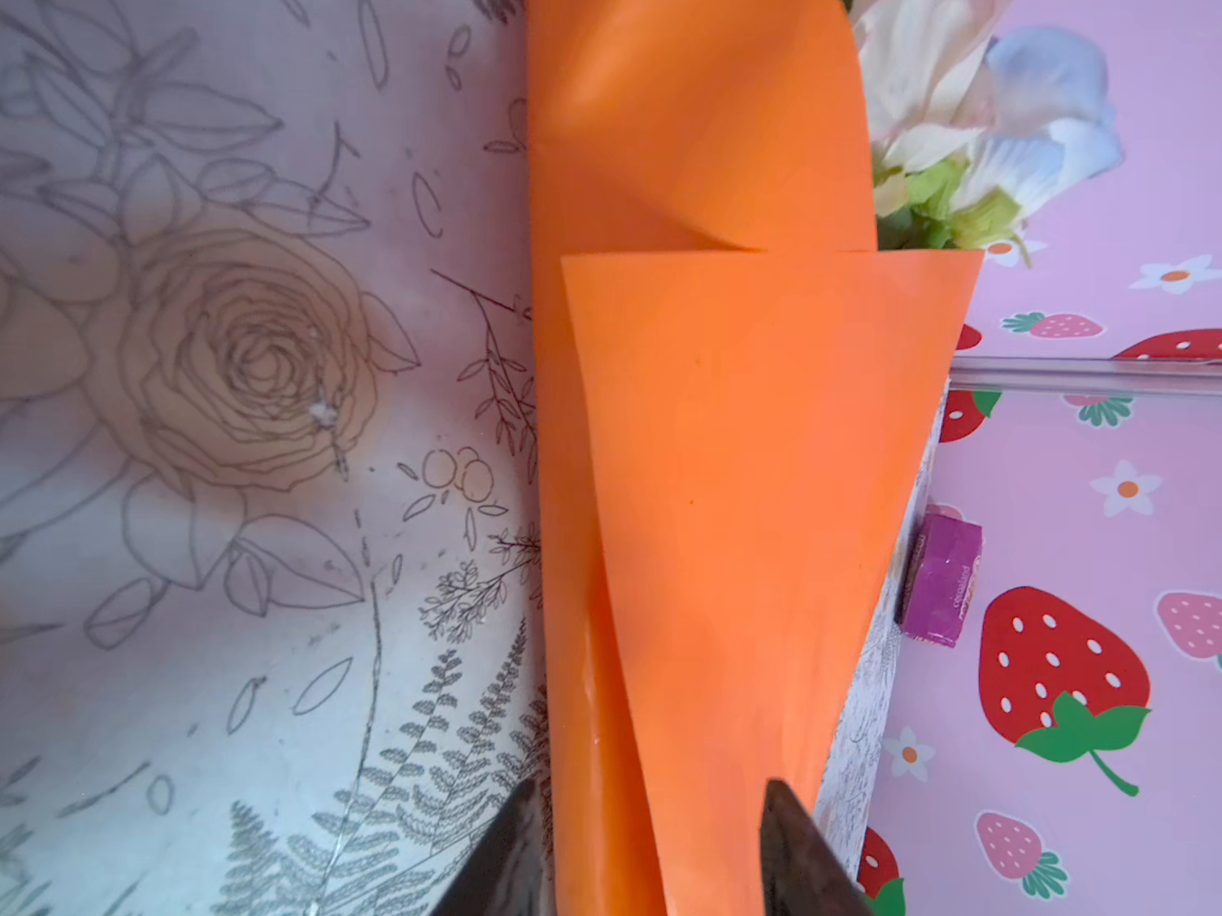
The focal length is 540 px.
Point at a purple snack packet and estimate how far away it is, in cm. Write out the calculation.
Position in the image: (945, 551)
Edges: (924, 639), (954, 519)
Apparent size = √((954 - 924)² + (639 - 519)²) = 124 px
Actual size ≈ 12.9 cm
Depth = focal length · actual size / apparent size = 540 · 12.9 / 124 = 56.2 cm
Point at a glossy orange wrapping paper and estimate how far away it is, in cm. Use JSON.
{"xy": [745, 348], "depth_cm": 14.9}
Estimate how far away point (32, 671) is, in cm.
7.4
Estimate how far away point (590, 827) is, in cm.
15.0
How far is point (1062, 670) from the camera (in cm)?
63.8
